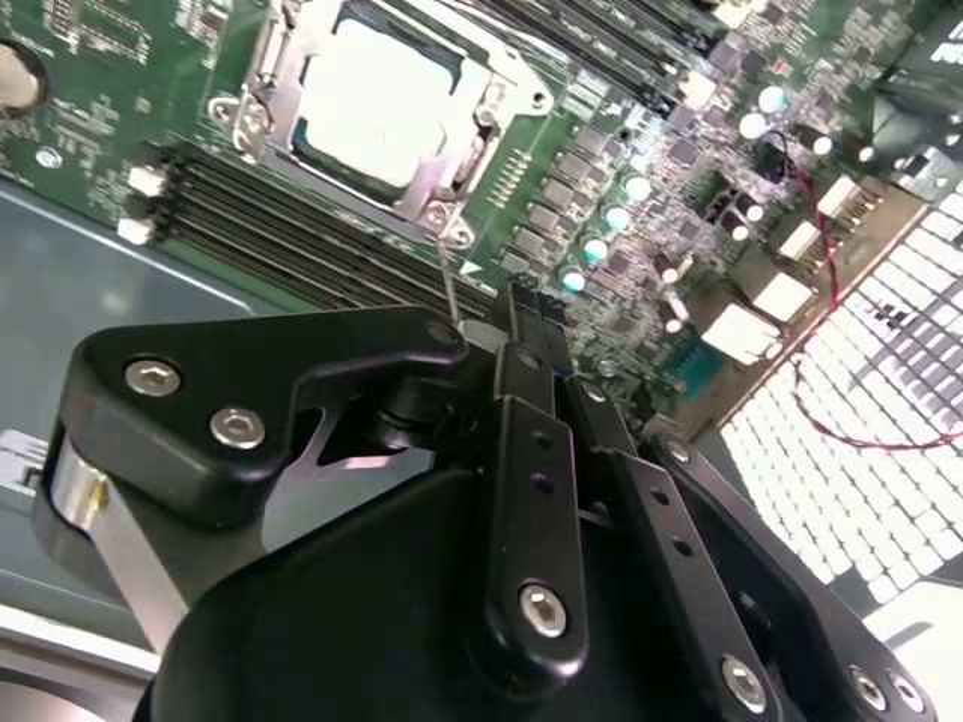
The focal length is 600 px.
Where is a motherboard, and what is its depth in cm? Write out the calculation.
Location: (333, 154)
Opposite edges: (66, 207), (918, 207)
Size in the image = 918 - 66 = 852 px
True size ≈ 29.7 cm
Distance from the camera = focal length * true size / size in the image = 600 * 29.7 / 852 = 20.9 cm
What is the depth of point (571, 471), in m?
0.089
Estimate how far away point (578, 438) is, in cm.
10.9
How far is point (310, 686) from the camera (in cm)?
5.3
